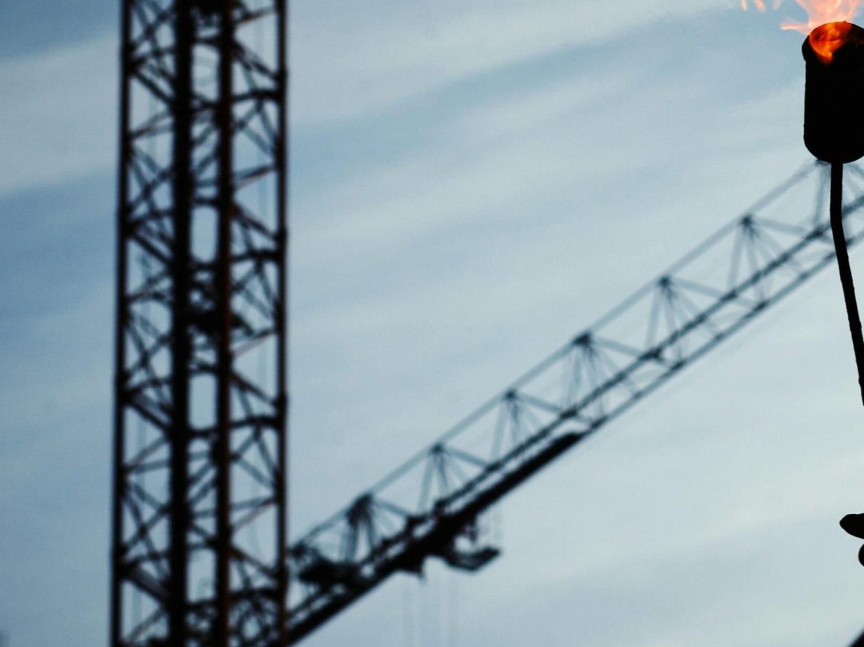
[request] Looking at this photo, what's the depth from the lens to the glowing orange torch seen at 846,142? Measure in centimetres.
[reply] Around 191.9 centimetres.
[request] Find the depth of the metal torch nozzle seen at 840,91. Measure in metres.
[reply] It's roughly 1.919 metres from the lens.
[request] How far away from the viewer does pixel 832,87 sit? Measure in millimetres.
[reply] That's 1917 millimetres.
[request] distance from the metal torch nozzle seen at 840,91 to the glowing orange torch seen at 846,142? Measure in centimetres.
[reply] That's roughly 4.4 centimetres.
